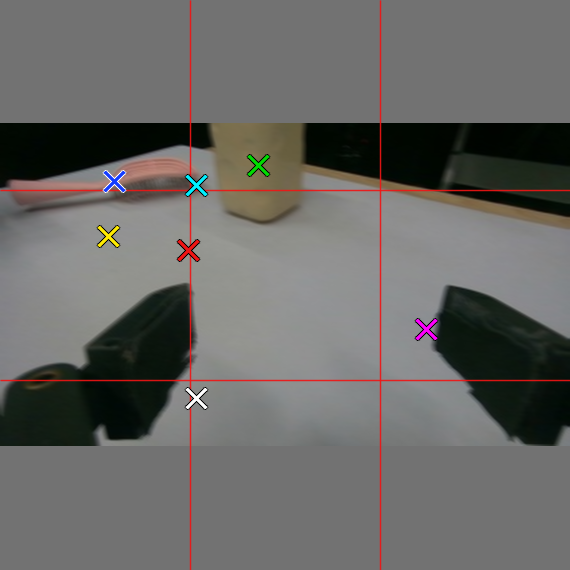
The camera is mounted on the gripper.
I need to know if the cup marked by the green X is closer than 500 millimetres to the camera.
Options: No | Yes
Yes
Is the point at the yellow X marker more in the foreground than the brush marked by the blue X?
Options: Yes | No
Yes
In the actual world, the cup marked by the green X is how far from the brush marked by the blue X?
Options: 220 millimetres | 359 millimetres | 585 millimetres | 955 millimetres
220 millimetres
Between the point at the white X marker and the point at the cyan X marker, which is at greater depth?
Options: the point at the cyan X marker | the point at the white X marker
the point at the cyan X marker
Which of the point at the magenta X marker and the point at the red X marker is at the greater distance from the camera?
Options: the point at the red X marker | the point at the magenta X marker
the point at the red X marker
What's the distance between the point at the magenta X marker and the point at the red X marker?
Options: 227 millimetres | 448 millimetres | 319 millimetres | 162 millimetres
227 millimetres
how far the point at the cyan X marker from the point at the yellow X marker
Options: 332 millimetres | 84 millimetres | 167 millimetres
167 millimetres
